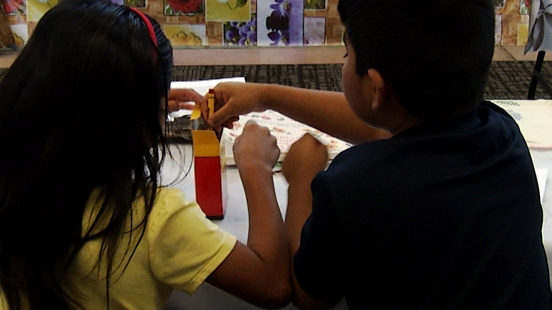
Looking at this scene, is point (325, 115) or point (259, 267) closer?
point (259, 267)

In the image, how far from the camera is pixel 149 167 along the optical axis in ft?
3.37

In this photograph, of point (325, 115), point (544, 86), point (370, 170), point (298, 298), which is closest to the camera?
point (370, 170)

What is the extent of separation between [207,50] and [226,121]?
3.03m

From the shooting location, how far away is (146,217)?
39.6 inches

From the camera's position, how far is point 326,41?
107 inches

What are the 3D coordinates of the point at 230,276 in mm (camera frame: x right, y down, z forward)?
(-53, 141, 1042)

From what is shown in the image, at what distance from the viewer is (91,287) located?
3.36 ft

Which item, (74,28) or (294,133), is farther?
(294,133)

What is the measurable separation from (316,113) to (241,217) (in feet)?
0.81

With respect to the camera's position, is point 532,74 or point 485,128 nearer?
point 485,128

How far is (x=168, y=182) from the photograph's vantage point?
1.39 meters

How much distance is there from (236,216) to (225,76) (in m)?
2.68

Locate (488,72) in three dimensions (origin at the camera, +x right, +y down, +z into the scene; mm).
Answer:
(236, -91, 995)

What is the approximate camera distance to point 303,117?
1.43m

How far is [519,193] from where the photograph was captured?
96 cm

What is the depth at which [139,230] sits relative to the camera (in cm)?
101

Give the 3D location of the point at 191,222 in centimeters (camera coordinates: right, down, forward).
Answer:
(-10, 8, 103)

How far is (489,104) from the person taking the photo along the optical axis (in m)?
1.10

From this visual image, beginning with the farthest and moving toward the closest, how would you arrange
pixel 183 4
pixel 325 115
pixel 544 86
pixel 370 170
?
pixel 544 86
pixel 183 4
pixel 325 115
pixel 370 170

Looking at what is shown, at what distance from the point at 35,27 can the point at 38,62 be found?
0.05 metres

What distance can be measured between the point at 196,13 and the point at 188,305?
1624mm

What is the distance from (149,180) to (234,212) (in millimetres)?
262
